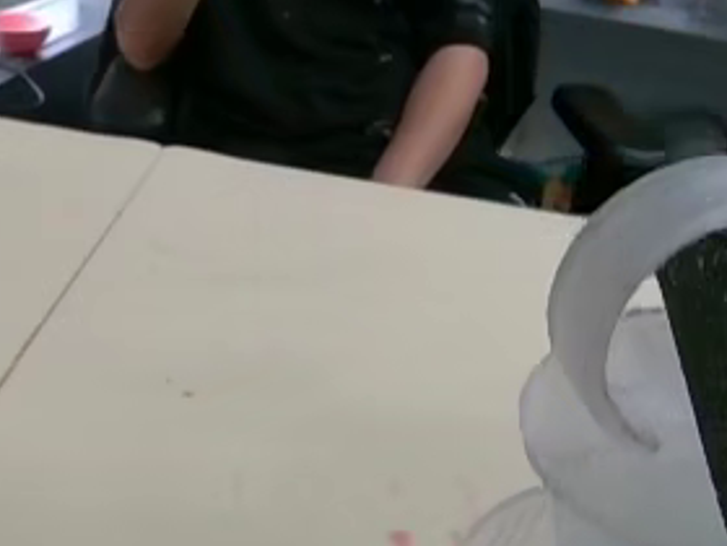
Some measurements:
- the spot at pixel <603, 227> camera depth: 0.113m
- the spot at pixel <486, 45> camera distance: 1.185m
- depth of the spot at pixel <53, 245>: 0.590m
- range to the spot at pixel <138, 55>: 1.096m
- the spot at pixel <481, 29> depth from viewpoint: 1.181m
- less depth (the spot at pixel <180, 159> vs the spot at pixel <411, 131>): The spot at pixel <180, 159>
